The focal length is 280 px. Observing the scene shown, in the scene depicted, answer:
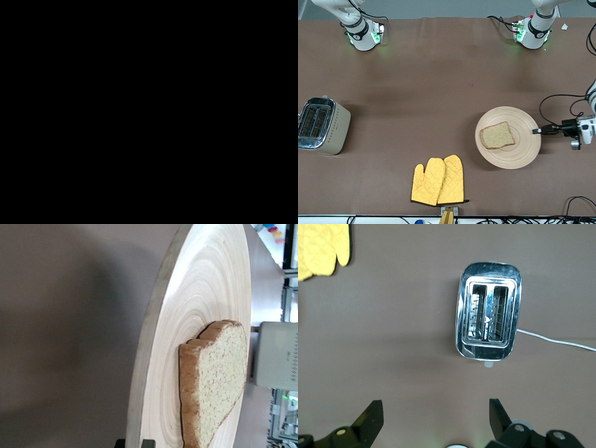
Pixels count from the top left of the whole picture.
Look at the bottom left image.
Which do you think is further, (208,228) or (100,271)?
(100,271)

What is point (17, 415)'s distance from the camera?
0.223m

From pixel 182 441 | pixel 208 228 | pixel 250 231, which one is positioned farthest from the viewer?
pixel 250 231

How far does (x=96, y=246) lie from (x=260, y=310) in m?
0.929

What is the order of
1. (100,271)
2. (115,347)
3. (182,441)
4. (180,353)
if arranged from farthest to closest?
1. (115,347)
2. (100,271)
3. (182,441)
4. (180,353)

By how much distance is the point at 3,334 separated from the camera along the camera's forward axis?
0.213 m

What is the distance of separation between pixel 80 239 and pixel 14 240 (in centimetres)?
7.1

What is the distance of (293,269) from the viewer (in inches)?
60.60

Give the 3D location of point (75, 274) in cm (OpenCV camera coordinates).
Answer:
(-7.0, -5.8, 27.3)

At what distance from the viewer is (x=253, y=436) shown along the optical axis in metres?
1.188

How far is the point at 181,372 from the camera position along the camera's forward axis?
0.800 feet

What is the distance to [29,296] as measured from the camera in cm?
23.2

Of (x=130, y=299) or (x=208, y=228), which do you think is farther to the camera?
(x=130, y=299)

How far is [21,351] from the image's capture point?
0.226 m

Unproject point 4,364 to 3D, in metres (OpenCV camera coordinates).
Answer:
(-0.112, 0.022, 0.214)

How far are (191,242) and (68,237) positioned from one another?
0.130 m

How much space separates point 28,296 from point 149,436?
0.148 m

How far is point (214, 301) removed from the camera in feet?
0.939

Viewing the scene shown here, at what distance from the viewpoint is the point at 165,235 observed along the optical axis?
1.367ft

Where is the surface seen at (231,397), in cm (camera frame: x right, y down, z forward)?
(9.7, 7.3, 32.3)

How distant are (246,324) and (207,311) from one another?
11.0 centimetres

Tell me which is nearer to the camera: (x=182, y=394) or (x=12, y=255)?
(x=12, y=255)

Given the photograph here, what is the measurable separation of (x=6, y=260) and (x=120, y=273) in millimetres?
140
